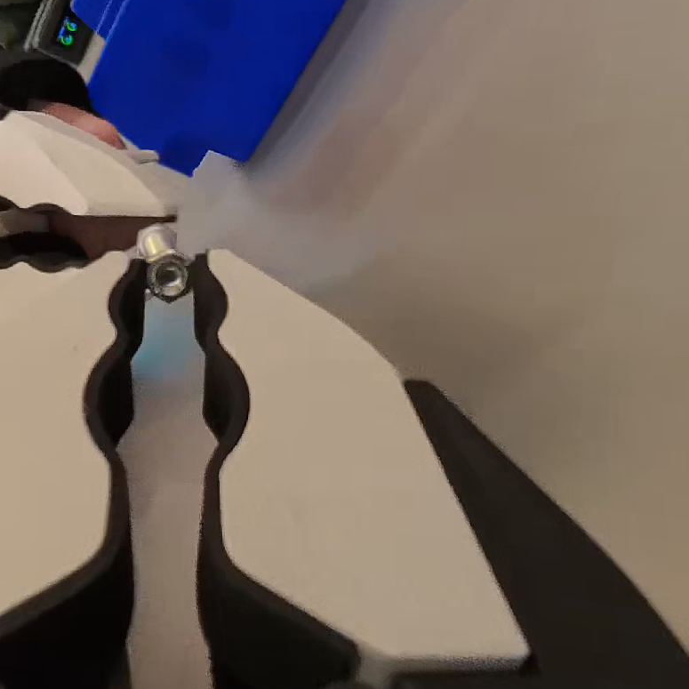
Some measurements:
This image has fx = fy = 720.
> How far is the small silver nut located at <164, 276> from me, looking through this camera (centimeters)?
Around 13.3 centimeters.
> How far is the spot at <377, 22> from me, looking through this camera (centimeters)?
Around 33.5 centimeters.
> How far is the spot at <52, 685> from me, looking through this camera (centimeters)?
Around 6.8 centimeters.
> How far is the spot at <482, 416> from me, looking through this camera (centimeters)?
Around 22.0 centimeters.
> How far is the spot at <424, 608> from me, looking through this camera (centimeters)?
Around 7.2 centimeters.
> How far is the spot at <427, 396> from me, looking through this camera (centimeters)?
Around 9.8 centimeters.
